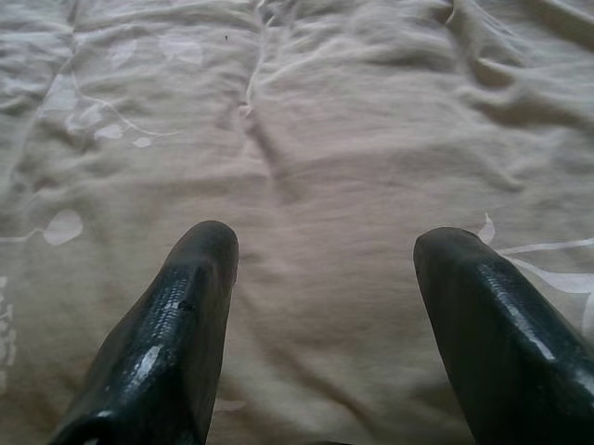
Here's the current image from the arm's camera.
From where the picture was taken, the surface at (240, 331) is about 177 millimeters away.
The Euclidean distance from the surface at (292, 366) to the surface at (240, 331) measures 29 millimeters.
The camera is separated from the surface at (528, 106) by 223 millimeters.
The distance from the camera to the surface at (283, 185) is 209 millimeters.
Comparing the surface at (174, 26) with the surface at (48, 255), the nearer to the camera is the surface at (48, 255).
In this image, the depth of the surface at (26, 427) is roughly 174 millimeters.
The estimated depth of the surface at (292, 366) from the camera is 172 millimeters.
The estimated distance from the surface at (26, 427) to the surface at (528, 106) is 316 millimeters.
